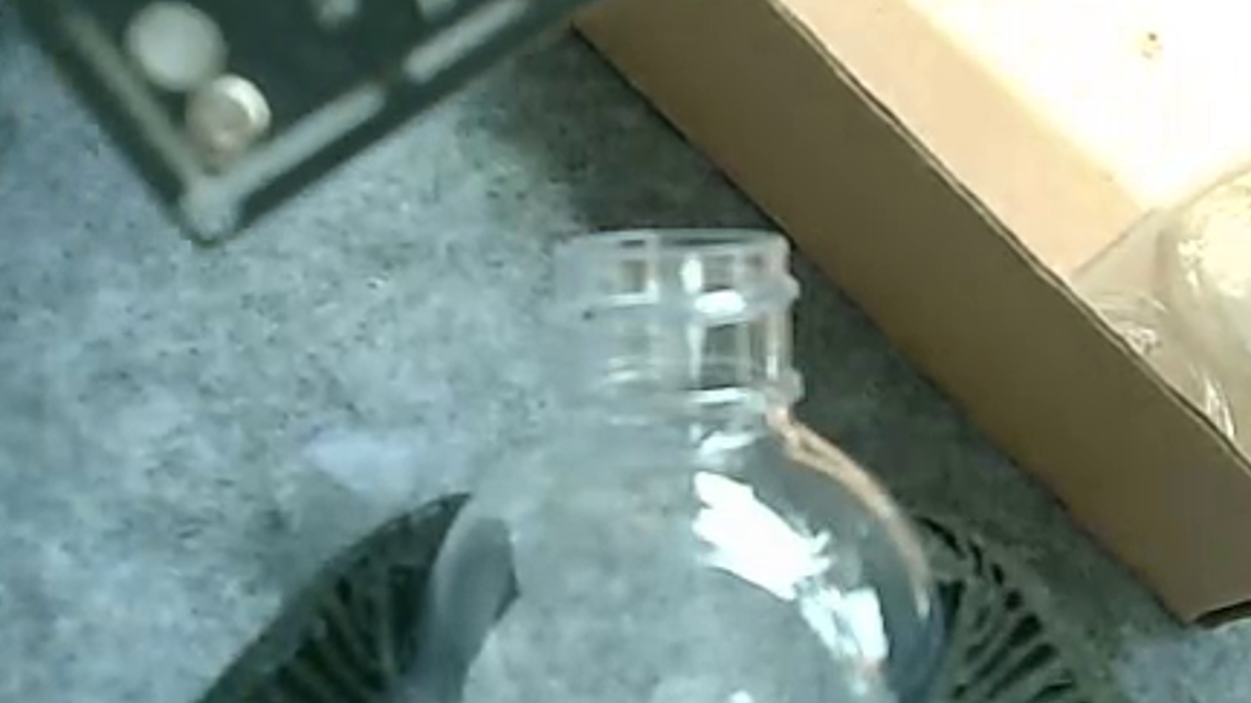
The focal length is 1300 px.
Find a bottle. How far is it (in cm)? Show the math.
Pixel: (679, 646)
Opposite edges: (430, 607), (936, 607)
Size in the image = 936 − 430 = 506 px
Real size ≈ 4.2 cm
Depth = focal length × real size / size in the image = 1300 × 4.2 / 506 = 10.8 cm
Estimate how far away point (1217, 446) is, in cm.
16.9
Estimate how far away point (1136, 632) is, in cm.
19.6
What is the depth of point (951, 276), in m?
0.182
